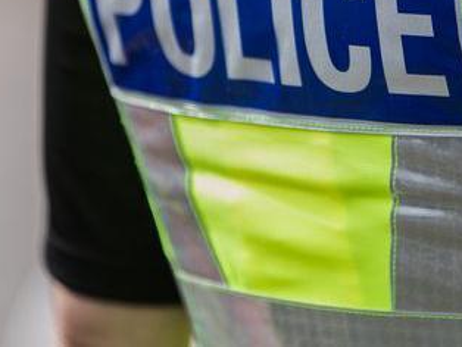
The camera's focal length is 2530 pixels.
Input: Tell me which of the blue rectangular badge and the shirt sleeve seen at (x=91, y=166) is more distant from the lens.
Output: The shirt sleeve
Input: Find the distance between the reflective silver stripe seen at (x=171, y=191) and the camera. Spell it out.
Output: One hundred sixty-three centimetres
